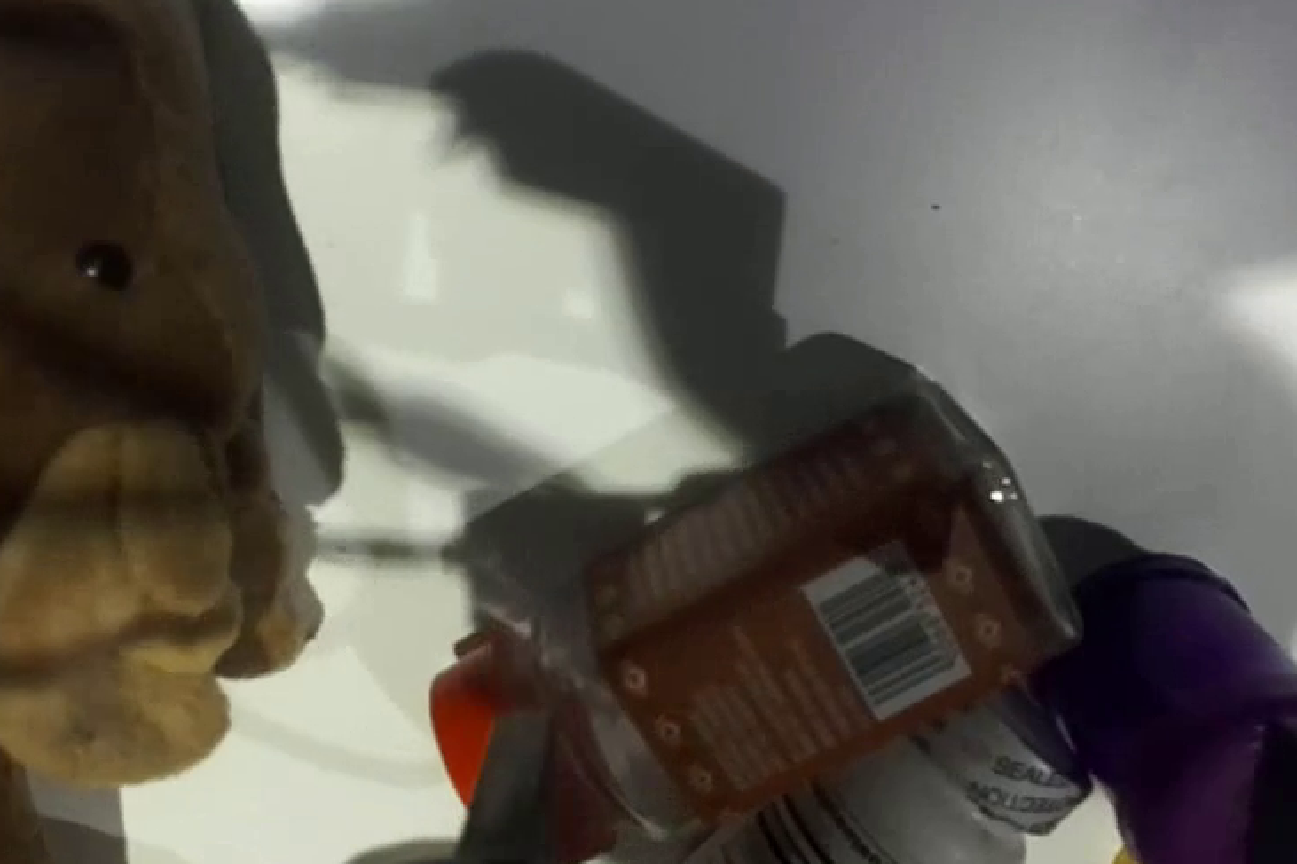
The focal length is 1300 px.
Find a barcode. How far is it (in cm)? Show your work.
Position in the image: (891, 639)
Opposite edges: (842, 655), (934, 604)
Apparent size = √((934 - 842)² + (655 - 604)²) = 105 px
Real size ≈ 1.7 cm
Distance = focal length × real size / apparent size = 1300 × 1.7 / 105 = 21.0 cm
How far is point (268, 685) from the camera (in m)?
0.26
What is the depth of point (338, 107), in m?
0.21
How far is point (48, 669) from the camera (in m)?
0.18
